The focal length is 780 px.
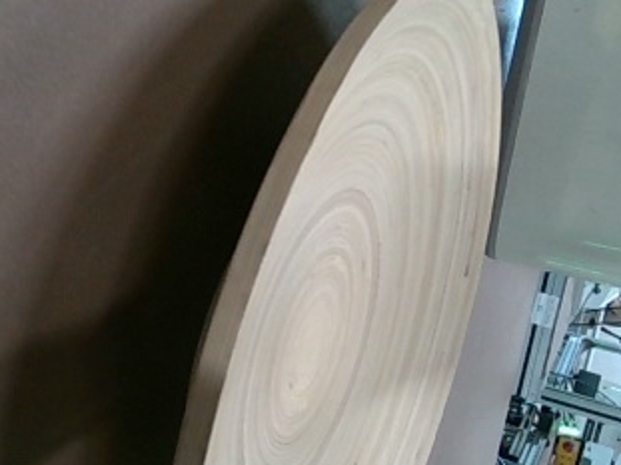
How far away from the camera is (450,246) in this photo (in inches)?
16.29

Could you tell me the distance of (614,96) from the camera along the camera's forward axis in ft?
1.865

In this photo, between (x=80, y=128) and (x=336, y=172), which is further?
(x=336, y=172)

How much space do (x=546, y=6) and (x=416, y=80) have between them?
31.4 cm

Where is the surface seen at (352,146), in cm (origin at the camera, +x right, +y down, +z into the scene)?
(1.4, -3.1, 28.9)

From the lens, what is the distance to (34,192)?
0.164 metres

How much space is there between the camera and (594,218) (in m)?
0.590

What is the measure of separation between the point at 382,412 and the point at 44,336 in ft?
0.831

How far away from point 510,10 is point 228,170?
414 millimetres

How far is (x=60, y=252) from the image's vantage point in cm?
17.6

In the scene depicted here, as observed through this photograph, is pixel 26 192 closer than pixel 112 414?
Yes

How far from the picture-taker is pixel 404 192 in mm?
362

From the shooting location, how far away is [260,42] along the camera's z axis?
0.246 metres

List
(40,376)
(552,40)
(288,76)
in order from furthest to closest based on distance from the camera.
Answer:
(552,40), (288,76), (40,376)

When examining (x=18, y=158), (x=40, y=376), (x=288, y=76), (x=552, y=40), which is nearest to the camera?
(x=18, y=158)

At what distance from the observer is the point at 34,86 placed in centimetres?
15.7

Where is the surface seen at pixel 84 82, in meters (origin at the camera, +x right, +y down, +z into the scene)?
(-0.052, -0.034, 0.172)

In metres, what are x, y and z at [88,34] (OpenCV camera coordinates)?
(-0.050, -0.044, 0.170)

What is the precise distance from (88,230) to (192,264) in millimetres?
56

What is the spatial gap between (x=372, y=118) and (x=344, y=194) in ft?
0.100

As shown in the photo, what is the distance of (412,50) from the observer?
0.288 metres

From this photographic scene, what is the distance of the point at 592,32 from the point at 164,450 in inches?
17.91
